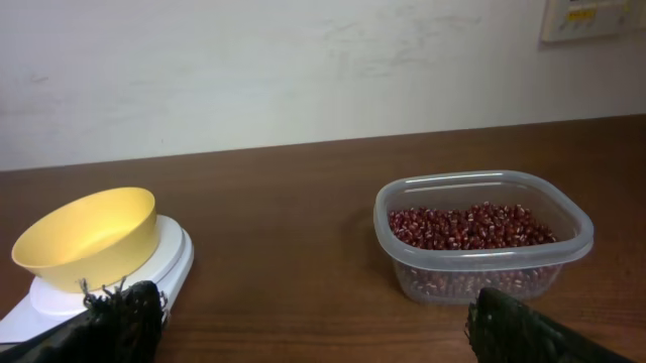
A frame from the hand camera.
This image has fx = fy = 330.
the white scale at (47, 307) axial distance ahead of gripper ... 14cm
axial distance tip to the pale yellow bowl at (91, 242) ... 22cm
Image vertical correction to aim the jaws at the white scale ... down
